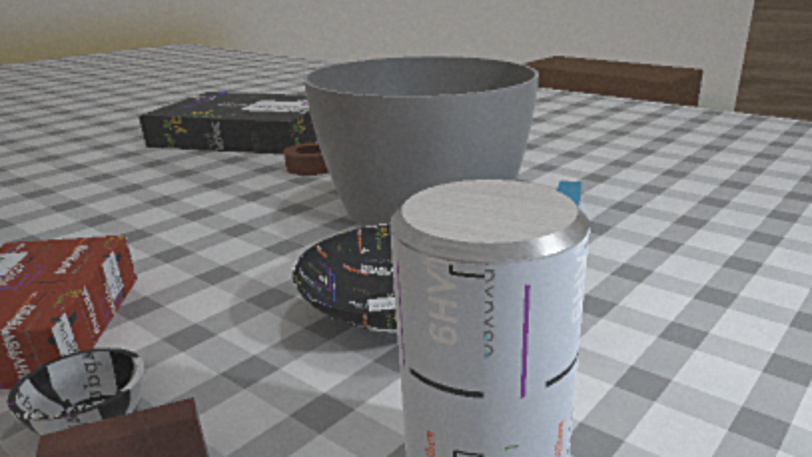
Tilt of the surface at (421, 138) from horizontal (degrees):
83
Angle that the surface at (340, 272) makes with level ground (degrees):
40
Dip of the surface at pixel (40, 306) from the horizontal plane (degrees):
0
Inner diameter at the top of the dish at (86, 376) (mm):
49
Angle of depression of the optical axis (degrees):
22
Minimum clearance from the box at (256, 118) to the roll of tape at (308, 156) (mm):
27
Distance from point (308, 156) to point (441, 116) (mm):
238
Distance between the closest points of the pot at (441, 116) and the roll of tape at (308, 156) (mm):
61
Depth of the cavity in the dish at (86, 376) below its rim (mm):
20
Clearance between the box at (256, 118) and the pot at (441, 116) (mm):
135
